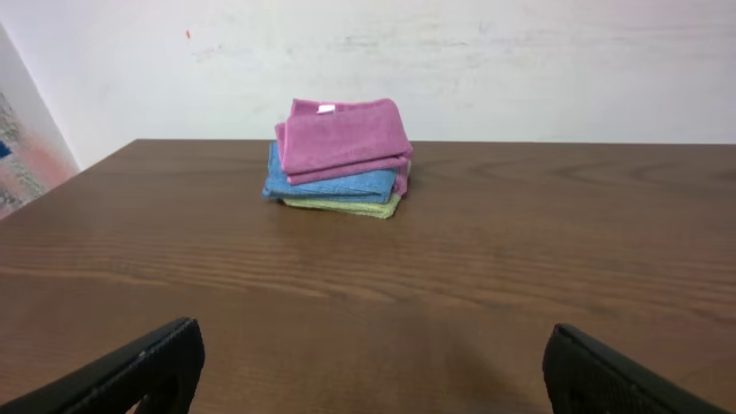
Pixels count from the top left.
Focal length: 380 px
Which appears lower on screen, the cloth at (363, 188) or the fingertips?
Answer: the fingertips
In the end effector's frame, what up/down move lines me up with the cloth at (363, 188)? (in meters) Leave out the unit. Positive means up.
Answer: -0.088
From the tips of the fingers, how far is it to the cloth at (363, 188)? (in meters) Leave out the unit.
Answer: 0.319
